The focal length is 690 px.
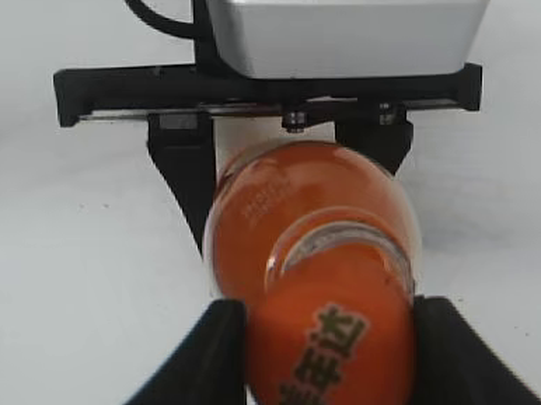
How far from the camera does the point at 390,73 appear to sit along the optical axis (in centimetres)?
18.9

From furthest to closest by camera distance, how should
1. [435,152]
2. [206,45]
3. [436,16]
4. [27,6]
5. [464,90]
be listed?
1. [435,152]
2. [27,6]
3. [464,90]
4. [206,45]
5. [436,16]

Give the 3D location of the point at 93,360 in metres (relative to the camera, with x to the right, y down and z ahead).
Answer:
(-0.089, 0.080, 0.359)

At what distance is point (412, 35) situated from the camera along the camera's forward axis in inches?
7.11

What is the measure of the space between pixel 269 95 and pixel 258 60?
6.1 cm

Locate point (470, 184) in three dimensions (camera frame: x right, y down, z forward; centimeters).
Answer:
(11.3, -1.0, 38.1)

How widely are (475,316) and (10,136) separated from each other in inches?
10.38

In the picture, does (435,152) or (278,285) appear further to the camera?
(435,152)

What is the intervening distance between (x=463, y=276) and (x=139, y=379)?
18.5cm

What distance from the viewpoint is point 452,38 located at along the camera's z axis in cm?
18.2

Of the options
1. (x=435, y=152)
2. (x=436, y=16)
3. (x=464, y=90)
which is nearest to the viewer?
(x=436, y=16)

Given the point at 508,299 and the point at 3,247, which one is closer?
the point at 3,247

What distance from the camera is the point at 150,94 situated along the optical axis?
0.827 feet

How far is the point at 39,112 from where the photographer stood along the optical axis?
1.141 feet

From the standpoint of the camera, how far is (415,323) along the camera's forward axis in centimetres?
10.8

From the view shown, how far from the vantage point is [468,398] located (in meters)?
0.083

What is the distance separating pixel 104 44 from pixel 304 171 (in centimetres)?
20.5

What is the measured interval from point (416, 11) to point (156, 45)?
0.203 metres

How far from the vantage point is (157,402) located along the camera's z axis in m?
0.087

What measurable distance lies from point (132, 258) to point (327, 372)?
265mm

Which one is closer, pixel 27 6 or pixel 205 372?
pixel 205 372

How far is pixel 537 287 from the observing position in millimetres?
391

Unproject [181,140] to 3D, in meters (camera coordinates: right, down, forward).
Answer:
(-0.033, -0.023, 0.261)
